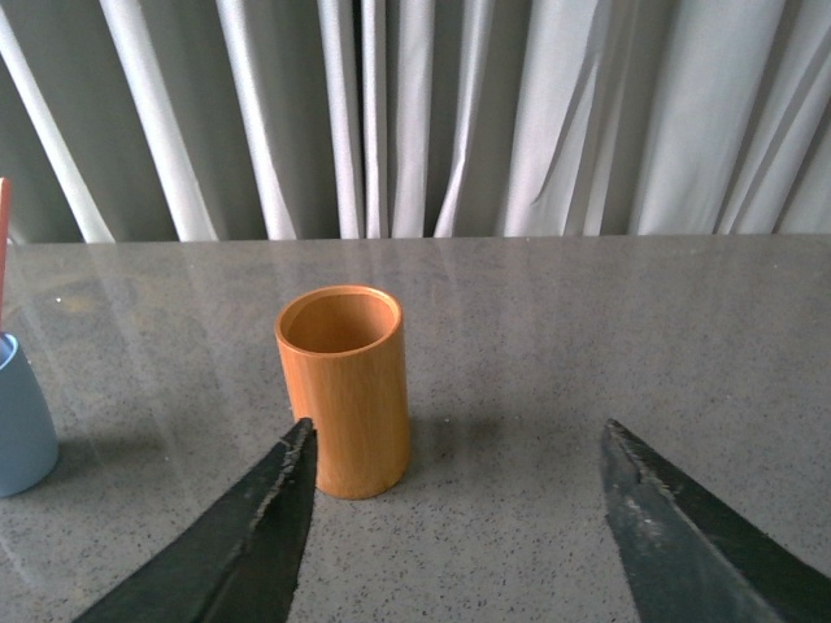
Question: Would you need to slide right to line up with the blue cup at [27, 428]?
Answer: no

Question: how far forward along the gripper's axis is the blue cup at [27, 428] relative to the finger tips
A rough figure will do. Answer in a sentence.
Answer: In the gripper's forward direction, the gap from the tips to the blue cup at [27, 428] measures 20 centimeters.

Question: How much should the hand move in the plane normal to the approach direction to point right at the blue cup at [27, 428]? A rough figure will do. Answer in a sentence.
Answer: The sideways and vertical offset from the gripper's axis to the blue cup at [27, 428] is 28 centimeters to the left and 18 centimeters down.

